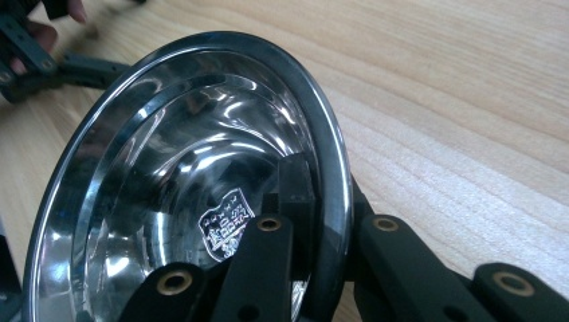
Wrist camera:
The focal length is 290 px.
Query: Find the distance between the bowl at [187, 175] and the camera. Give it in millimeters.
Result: 136
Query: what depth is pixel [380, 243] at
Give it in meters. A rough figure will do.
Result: 0.06
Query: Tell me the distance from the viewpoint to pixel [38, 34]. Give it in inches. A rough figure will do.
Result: 8
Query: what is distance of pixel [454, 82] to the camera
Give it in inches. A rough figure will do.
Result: 5
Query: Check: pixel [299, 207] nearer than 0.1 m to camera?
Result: Yes
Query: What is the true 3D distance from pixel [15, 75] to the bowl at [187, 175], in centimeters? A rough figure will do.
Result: 14
